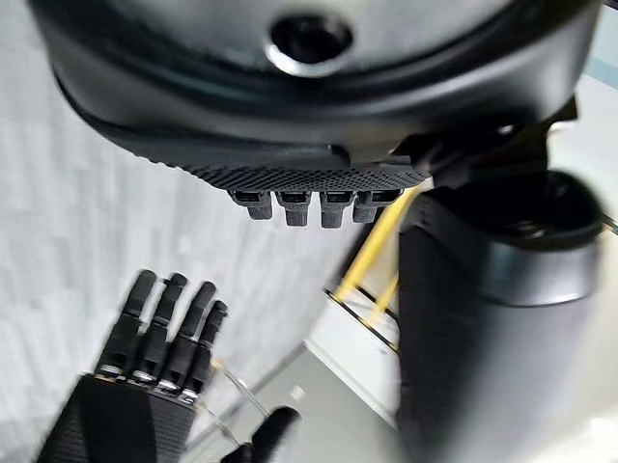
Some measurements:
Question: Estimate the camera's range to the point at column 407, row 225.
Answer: 0.072 m.

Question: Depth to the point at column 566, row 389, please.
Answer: 0.064 m.

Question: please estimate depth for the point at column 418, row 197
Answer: 0.067 m.

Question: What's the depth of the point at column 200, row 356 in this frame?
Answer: 0.248 m.

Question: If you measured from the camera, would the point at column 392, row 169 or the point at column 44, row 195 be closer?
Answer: The point at column 392, row 169.

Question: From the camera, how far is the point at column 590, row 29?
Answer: 0.037 m.

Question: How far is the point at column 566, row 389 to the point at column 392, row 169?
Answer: 0.062 m.

